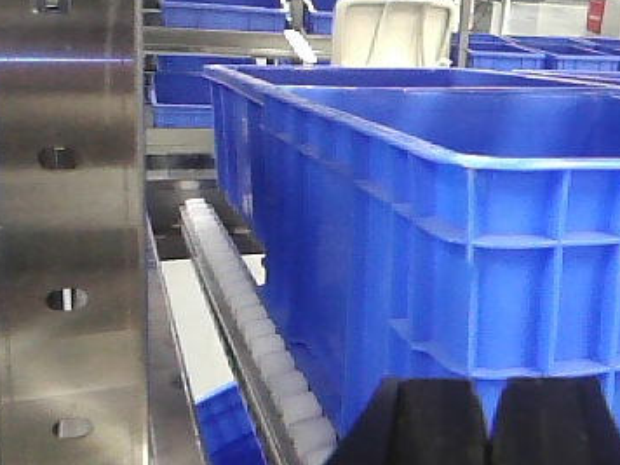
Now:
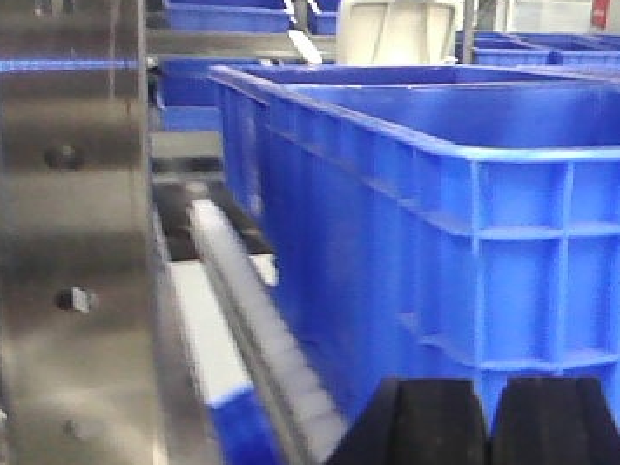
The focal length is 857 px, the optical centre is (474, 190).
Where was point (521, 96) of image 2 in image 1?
[516, 101]
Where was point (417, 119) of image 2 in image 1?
[412, 123]
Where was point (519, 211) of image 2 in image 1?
[515, 219]
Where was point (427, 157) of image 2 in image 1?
[422, 163]
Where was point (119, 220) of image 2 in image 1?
[111, 218]
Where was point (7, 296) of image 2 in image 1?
out of view
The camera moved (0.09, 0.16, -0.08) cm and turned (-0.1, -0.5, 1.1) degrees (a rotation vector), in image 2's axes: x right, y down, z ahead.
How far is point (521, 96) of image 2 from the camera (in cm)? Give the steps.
Match in image 1: (516, 101)
Lens distortion: small
Without the rotation = (516, 101) rotated by (0.1, 0.5, -1.1) degrees = (522, 99)
Parallax in y = 99 - 96 = 3 px, too small to triangulate
Depth ≈ 75.7 cm
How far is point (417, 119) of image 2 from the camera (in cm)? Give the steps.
Match in image 1: (412, 123)
Lens distortion: small
Without the rotation = (412, 123) rotated by (0.1, 0.5, -1.1) degrees = (418, 123)
Parallax in y = 123 - 119 = 4 px, too small to triangulate
Depth ≈ 72.3 cm
